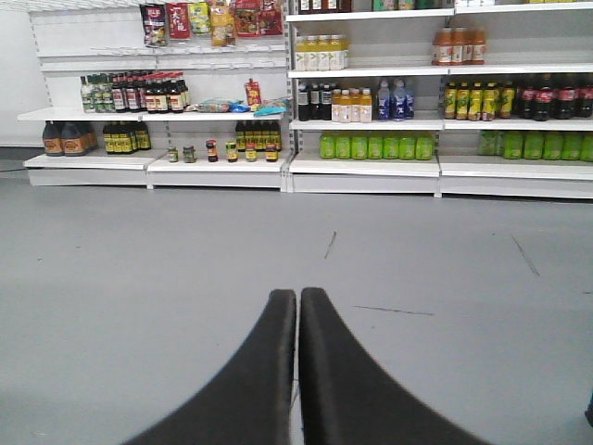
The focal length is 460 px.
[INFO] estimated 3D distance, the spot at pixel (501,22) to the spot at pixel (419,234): 1.34 meters.
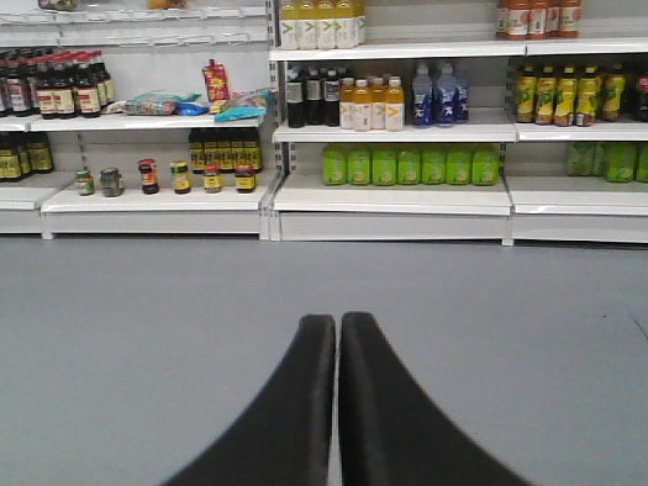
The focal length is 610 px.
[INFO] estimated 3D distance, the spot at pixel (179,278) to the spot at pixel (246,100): 0.74 meters.
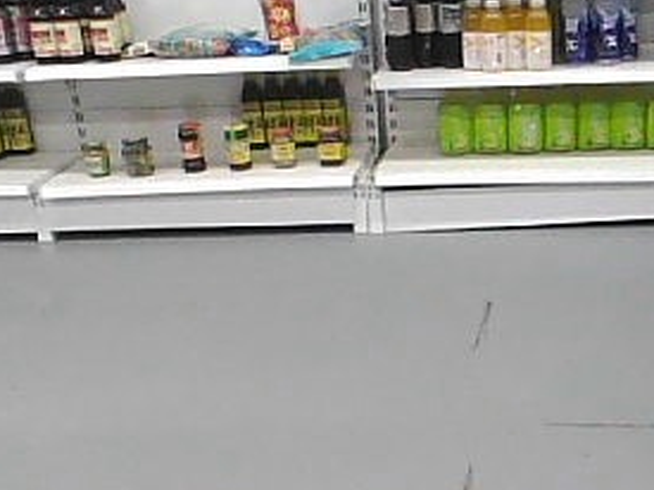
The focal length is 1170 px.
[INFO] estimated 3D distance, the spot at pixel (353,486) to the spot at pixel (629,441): 0.49 meters.
